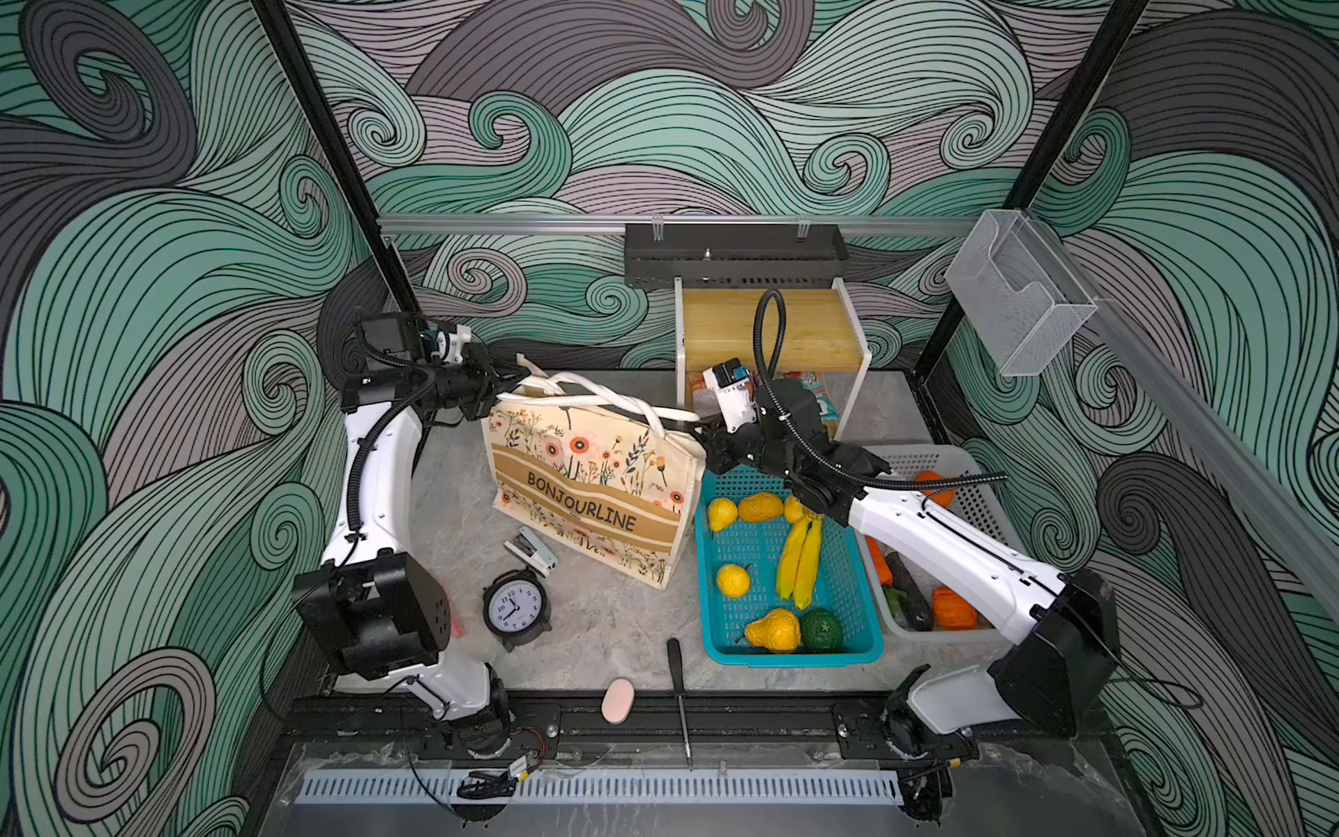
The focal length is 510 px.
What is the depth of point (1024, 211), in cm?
91.2
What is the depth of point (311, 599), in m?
0.415
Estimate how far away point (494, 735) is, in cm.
69.3
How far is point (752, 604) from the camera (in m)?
0.876
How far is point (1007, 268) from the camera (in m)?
0.969
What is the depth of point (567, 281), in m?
1.088
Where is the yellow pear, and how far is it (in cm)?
(778, 630), 78.4 cm
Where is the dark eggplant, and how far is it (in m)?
(909, 609), 0.833 m
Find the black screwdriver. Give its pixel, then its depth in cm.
(674, 653), 81.0 cm
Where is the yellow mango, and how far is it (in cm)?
(754, 508), 94.1 cm
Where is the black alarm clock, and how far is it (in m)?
(515, 602), 0.852 m
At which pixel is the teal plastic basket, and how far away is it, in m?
(781, 593), 0.854 m
